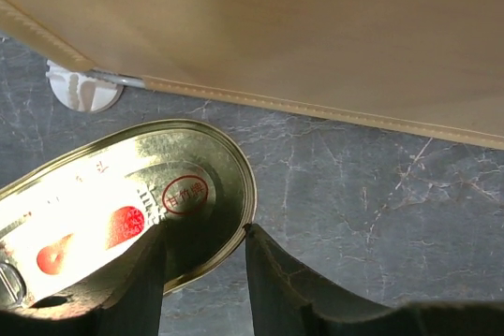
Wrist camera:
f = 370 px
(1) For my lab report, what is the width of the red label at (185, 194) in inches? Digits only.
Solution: 0.7
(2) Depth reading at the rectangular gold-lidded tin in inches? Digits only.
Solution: 6.0
